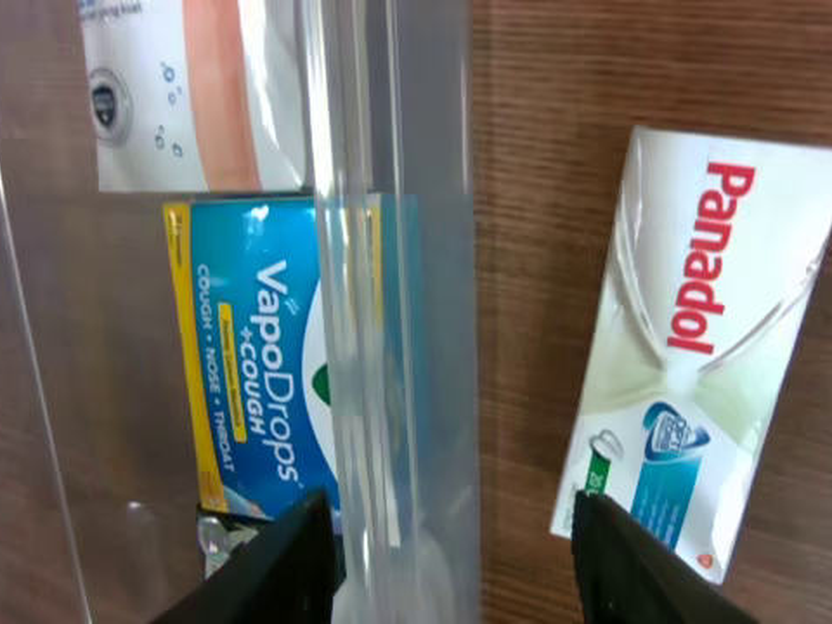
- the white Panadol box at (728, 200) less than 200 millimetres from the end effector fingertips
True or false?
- true
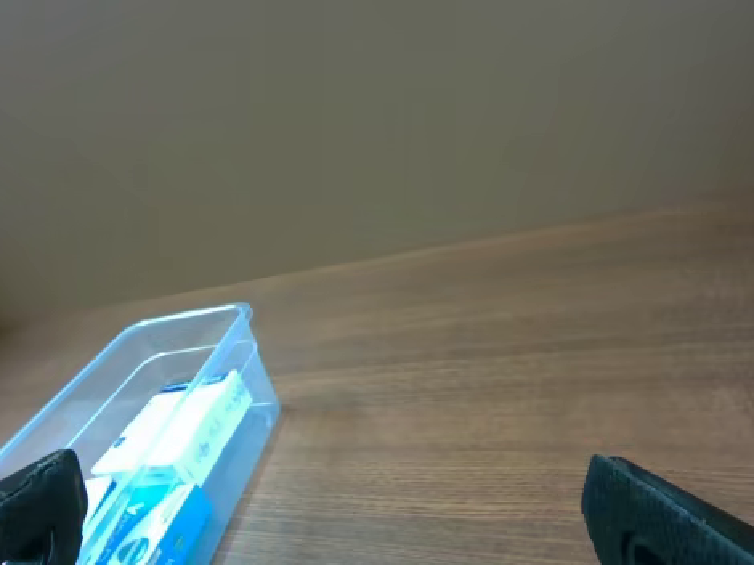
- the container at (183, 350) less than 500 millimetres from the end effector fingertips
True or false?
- true
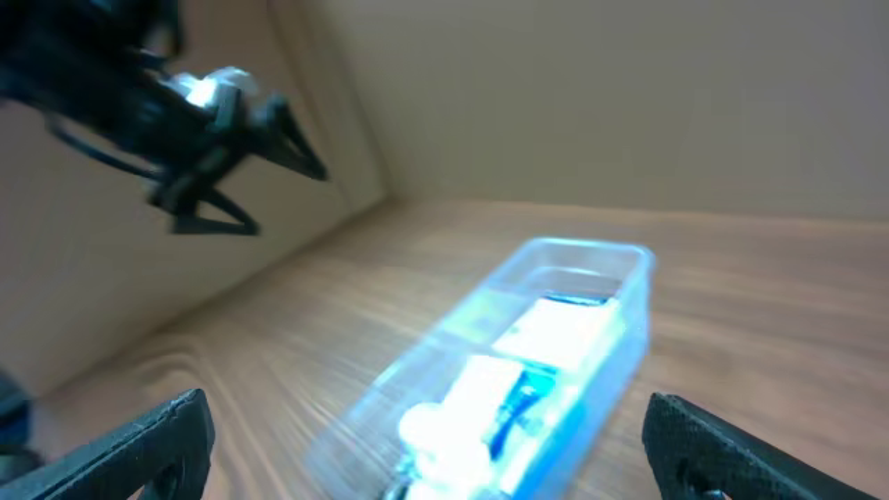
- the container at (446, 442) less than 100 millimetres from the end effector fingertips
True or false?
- false
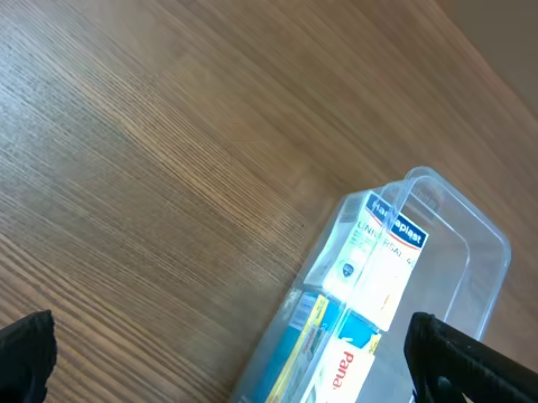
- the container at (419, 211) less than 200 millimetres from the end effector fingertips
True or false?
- false
